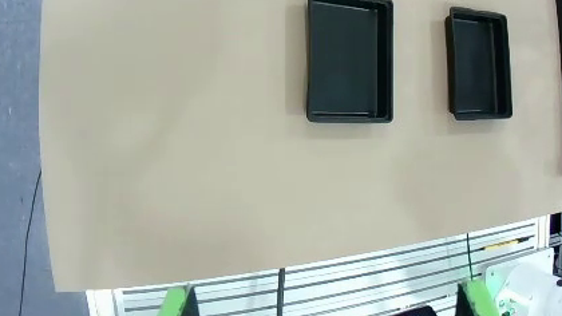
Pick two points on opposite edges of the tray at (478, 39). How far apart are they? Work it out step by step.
True span ~ 18.9 cm
Edge pixels: (476, 11), (480, 118)
Apparent span = sqrt((480 - 476)**2 + (118 - 11)**2) = 107 px
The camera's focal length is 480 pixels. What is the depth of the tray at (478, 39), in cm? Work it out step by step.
Distance = focal length * true span / apparent span = 480 * 18.9 / 107 = 84.8 cm
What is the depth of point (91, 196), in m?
0.556
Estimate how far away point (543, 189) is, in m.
0.924
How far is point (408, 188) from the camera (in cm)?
76.8
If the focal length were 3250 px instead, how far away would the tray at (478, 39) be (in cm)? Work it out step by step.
Distance = focal length * true span / apparent span = 3250 * 18.9 / 107 = 574.1 cm
